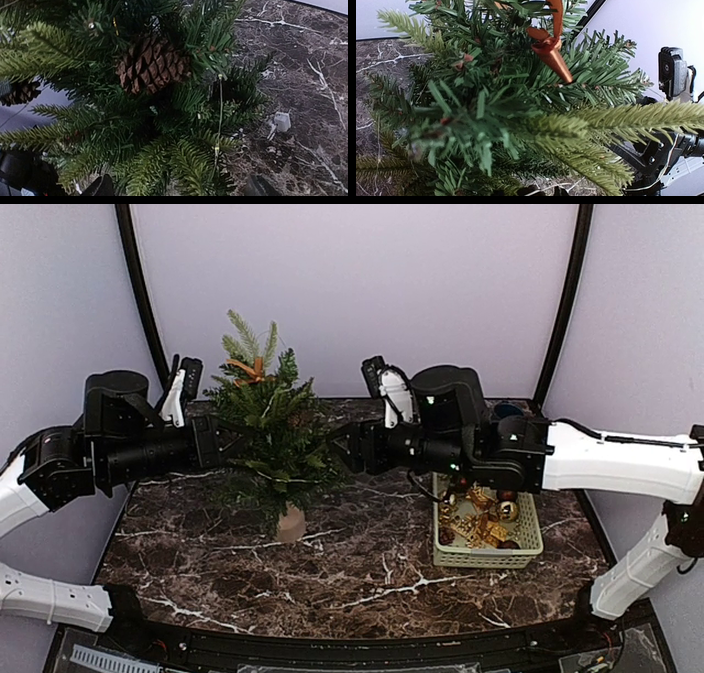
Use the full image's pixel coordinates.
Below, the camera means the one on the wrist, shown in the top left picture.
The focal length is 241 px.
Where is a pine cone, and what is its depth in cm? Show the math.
Position in the image: (151, 65)
Endpoints: (119, 78), (180, 50)
Size in pixels = √((180 - 119)² + (78 - 50)²) = 67 px
Actual size ≈ 4.1 cm
Depth = focal length × actual size / size in pixels = 241 × 4.1 / 67 = 14.7 cm
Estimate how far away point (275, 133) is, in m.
0.374
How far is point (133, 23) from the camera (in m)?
0.149
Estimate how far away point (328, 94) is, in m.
0.378
